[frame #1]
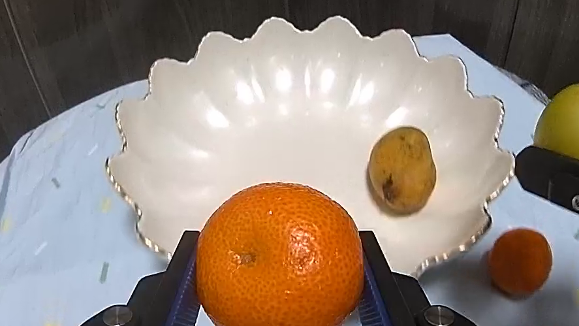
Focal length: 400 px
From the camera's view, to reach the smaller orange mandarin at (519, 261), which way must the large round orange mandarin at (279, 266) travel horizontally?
right
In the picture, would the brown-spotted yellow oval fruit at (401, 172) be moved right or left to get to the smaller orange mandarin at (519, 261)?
right
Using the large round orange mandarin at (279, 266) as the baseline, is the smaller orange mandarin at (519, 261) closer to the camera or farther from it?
farther
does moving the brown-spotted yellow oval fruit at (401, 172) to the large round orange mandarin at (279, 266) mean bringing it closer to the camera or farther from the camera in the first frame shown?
closer
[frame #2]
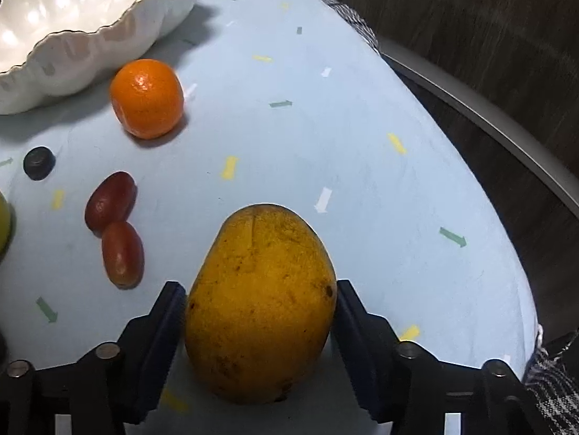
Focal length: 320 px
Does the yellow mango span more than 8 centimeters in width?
no
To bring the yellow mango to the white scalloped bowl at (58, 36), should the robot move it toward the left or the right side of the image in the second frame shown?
left
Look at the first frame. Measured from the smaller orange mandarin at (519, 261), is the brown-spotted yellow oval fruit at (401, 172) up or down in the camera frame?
up
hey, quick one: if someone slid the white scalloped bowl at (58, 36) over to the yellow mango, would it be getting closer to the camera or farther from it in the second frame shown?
closer
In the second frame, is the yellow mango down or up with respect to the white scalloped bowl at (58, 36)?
down
